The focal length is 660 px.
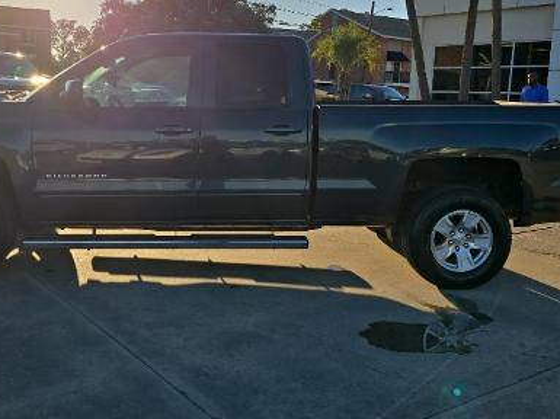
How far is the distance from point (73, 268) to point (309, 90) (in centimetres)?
249

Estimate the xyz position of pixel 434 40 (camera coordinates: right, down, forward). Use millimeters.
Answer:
(5319, -5860, 22635)

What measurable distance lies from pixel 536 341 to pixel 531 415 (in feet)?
3.61

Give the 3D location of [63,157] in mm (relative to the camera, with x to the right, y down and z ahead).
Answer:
(-1664, -397, 4982)

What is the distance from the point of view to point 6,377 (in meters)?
3.57

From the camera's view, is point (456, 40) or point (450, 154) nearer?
point (450, 154)

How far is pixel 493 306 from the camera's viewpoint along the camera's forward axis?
5.15 metres

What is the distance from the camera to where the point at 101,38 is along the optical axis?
43461 mm

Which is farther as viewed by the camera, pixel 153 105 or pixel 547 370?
pixel 153 105

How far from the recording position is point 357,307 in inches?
194

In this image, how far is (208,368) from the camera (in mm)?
3788

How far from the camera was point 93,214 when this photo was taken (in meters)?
5.11

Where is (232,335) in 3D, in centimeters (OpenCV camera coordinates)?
(-31, 81, 429)

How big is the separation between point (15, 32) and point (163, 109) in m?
54.4

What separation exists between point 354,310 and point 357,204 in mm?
897

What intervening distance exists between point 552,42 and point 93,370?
702 inches

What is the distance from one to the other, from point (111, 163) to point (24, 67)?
11359mm

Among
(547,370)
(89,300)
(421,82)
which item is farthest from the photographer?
(421,82)

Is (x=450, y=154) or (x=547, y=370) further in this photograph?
(x=450, y=154)

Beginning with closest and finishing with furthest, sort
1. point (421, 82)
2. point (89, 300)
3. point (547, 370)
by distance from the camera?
point (547, 370) → point (89, 300) → point (421, 82)

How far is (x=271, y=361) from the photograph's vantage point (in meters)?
3.93

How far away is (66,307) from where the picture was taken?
466 cm

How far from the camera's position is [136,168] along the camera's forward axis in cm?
504
